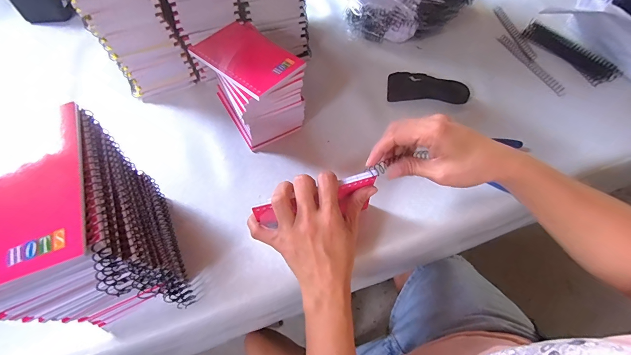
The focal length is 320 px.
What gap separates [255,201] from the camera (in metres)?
0.40

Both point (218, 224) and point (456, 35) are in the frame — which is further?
point (456, 35)

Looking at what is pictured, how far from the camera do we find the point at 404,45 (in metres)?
0.55

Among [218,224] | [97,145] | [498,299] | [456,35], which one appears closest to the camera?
[97,145]

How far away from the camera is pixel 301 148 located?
0.45 metres

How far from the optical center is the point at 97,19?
0.38 m

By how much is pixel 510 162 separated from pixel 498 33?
1.264 ft

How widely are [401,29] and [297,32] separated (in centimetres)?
17.4

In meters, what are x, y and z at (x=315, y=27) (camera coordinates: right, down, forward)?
(0.000, -0.275, 0.581)

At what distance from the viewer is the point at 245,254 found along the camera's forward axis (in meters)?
0.37

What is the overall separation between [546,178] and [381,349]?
0.33 metres

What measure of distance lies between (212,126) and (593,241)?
0.47m

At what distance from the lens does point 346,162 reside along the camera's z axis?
1.386 ft

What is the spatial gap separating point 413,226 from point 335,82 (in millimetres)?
262

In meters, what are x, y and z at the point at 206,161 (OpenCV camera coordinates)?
(-0.149, -0.022, 0.432)

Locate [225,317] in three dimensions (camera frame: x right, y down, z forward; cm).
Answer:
(-9.9, 15.4, 34.7)

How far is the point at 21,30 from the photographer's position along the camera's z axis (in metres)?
0.57

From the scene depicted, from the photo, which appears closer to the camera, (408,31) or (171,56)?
(171,56)

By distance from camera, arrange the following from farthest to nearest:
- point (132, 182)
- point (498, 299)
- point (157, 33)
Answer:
1. point (498, 299)
2. point (157, 33)
3. point (132, 182)

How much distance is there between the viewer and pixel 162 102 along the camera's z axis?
50.3 centimetres

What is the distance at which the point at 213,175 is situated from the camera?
0.42 m

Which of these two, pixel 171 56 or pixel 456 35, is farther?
pixel 456 35

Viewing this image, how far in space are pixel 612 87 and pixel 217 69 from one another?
59.3cm
